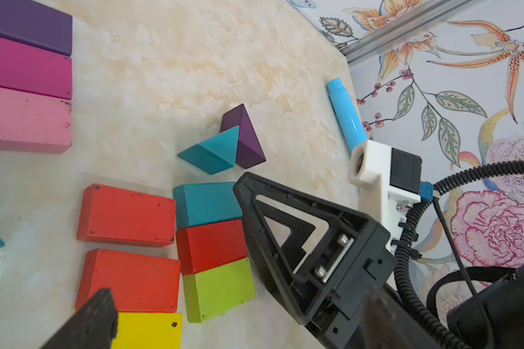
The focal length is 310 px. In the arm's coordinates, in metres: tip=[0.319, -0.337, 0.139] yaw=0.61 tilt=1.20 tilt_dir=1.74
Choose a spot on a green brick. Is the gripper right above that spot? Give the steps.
Green brick: at (218, 288)
Spot straight below the gripper: (63, 315)
Gap right in the picture ≈ 0.098 m
Gap up in the picture ≈ 0.018 m
Picture right, in the arm's axes = (cos(yaw), sin(yaw)) = (cos(0.61), sin(0.61)) = (0.820, 0.573)
Picture up, in the arm's axes = (-sin(yaw), cos(yaw)) = (-0.573, 0.820)
Move = gap right · picture right + gap up · picture up = 0.098 · (0.820, 0.573) + 0.018 · (-0.573, 0.820) = (0.070, 0.071) m
Goal = tip + move = (0.319, -0.337) + (0.070, 0.071) = (0.389, -0.266) m
Distance to move = √(0.070² + 0.071²) = 0.100 m
Lined up (within 0.02 m)? 0.100 ≥ 0.02, so no
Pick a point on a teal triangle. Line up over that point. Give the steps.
Teal triangle: at (212, 154)
Spot straight below the gripper: (63, 315)
Gap right in the picture ≈ 0.074 m
Gap up in the picture ≈ 0.107 m
Picture right, in the arm's axes = (cos(yaw), sin(yaw)) = (cos(0.61), sin(0.61)) = (0.820, 0.573)
Picture up, in the arm's axes = (-sin(yaw), cos(yaw)) = (-0.573, 0.820)
Move = gap right · picture right + gap up · picture up = 0.074 · (0.820, 0.573) + 0.107 · (-0.573, 0.820) = (-0.001, 0.130) m
Goal = tip + move = (0.319, -0.337) + (-0.001, 0.130) = (0.318, -0.207) m
Distance to move = √((-0.001)² + 0.130²) = 0.130 m
Lined up to begin with (within 0.02 m)? 0.130 ≥ 0.02, so no
